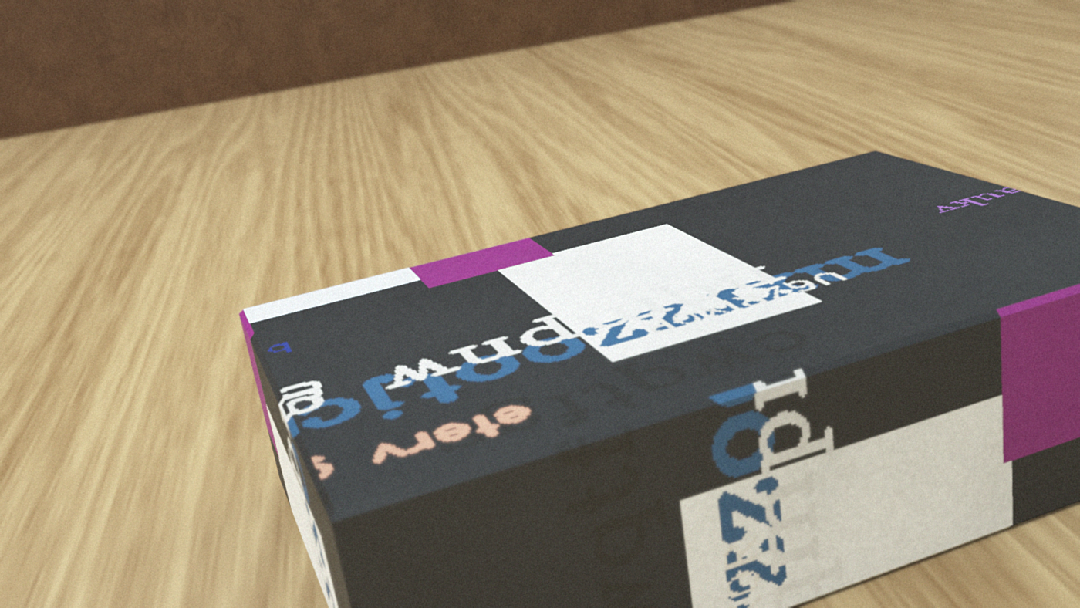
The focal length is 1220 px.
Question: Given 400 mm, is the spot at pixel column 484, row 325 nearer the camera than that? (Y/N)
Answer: Y.

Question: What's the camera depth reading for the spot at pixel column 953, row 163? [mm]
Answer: Roughly 321 mm.

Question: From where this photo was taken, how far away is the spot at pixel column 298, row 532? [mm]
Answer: Roughly 188 mm.

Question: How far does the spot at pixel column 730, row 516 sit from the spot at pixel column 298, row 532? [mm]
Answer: Roughly 75 mm.

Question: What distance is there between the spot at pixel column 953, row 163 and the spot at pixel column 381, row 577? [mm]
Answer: Roughly 238 mm.

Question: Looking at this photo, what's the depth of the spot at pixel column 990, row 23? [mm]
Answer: Roughly 501 mm.

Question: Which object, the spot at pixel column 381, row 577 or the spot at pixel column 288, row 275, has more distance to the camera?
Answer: The spot at pixel column 288, row 275.

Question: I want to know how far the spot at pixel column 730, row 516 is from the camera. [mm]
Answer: Roughly 143 mm.

